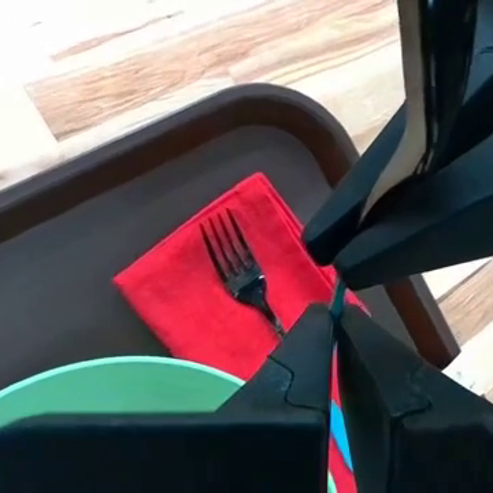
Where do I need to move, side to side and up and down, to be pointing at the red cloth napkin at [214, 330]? left 0.063 metres and down 0.087 metres
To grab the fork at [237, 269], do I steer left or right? left
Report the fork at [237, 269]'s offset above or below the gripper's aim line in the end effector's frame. down 0.053 metres
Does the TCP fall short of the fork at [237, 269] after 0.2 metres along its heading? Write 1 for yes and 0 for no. 0
